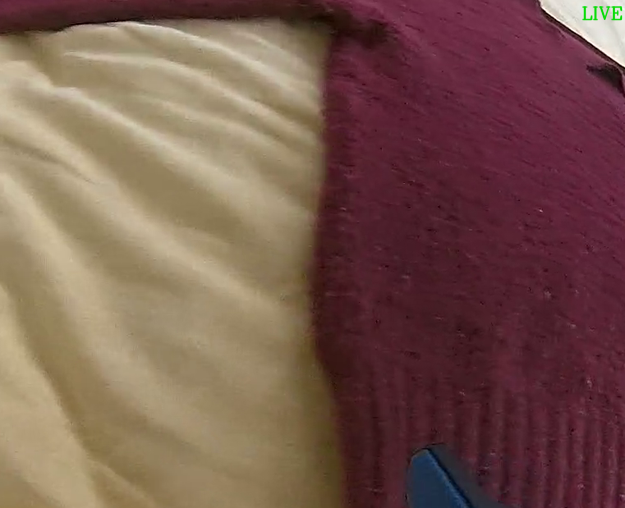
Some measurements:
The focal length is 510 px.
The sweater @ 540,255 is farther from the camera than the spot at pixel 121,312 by 0.066 metres.
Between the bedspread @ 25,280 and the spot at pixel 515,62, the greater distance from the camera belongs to the spot at pixel 515,62.
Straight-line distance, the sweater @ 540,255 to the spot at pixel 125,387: 0.208 metres.
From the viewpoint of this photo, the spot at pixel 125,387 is 0.166 metres away.
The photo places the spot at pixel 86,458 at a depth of 0.150 metres.
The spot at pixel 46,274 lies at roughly 0.177 metres from the camera.
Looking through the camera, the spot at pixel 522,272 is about 0.235 metres away.
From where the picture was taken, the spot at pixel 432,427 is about 0.187 metres away.
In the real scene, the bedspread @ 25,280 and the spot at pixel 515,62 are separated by 0.345 metres, point to point.
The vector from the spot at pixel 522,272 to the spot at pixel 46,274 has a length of 0.216 metres.
